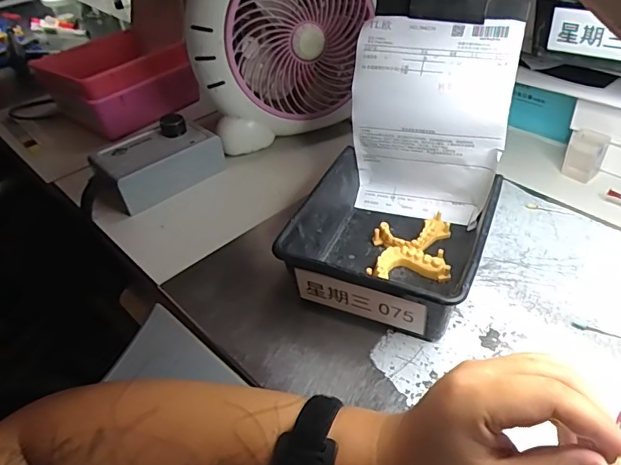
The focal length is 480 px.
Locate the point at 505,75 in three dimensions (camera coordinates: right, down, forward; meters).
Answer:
(0.171, -0.138, 0.408)

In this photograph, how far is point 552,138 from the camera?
2.027 ft

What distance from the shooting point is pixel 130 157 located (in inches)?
22.22

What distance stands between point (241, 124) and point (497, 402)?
1.602ft

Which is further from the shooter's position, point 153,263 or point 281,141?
point 281,141

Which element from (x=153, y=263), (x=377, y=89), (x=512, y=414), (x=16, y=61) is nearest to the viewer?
(x=512, y=414)

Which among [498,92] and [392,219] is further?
[392,219]

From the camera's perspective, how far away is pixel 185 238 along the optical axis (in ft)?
1.86

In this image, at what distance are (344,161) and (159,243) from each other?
0.749ft

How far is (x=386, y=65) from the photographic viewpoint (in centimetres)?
45.1

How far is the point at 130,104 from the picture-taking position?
26.68 inches

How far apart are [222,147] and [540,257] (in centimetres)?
39.5

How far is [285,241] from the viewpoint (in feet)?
1.34

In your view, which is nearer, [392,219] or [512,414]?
[512,414]

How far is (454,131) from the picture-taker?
0.44 metres

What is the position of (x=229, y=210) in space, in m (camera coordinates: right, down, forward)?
(-0.099, -0.028, 0.601)

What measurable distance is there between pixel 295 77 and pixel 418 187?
228mm

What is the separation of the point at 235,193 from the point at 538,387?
1.471 feet

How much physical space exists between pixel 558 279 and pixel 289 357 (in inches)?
10.13

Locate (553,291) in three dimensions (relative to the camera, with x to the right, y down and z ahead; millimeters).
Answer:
(222, 54, 419)

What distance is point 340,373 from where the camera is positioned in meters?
0.38

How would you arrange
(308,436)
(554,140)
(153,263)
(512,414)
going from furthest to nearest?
(554,140)
(153,263)
(308,436)
(512,414)

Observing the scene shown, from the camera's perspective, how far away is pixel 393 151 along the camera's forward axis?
0.49 m
